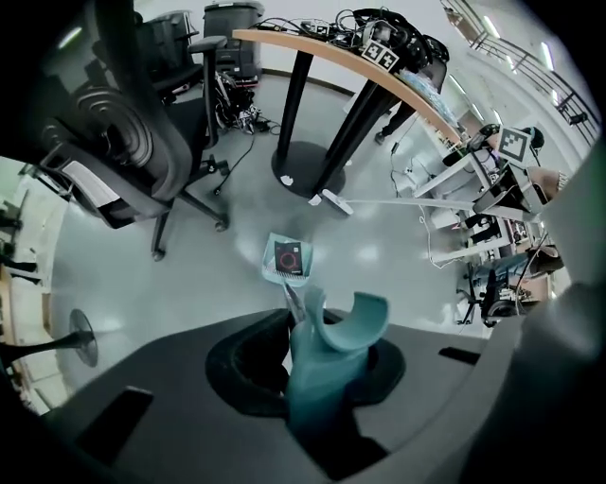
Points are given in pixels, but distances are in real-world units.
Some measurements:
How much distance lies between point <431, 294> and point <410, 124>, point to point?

355.9 cm

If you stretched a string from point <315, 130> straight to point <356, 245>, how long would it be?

117.6 cm

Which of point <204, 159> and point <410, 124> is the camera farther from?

point <410, 124>

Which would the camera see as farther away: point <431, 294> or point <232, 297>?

point <431, 294>

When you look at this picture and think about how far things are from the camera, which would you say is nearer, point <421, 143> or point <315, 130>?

point <315, 130>

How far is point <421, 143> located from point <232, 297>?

410.4 cm

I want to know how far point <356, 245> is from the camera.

93.9 cm

